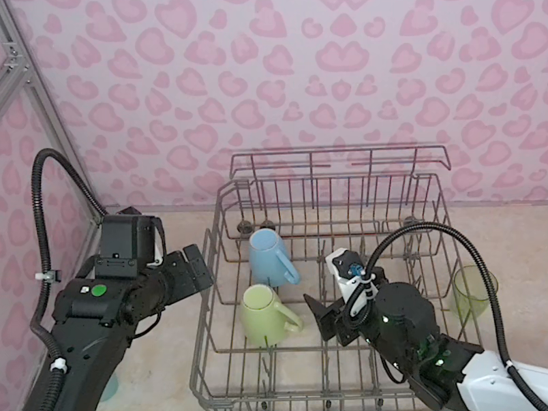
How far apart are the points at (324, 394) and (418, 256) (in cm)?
36.7
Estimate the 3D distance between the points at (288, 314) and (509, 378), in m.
0.433
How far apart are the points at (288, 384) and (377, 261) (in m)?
0.386
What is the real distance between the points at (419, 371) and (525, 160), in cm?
73.6
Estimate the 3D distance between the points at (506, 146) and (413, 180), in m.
0.252
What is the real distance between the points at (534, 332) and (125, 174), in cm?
95.5
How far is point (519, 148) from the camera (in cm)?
114.4
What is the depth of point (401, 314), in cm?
61.0
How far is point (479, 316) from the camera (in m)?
1.030
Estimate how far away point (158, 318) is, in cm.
68.8
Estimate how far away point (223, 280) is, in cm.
109.2
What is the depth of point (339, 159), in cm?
116.1
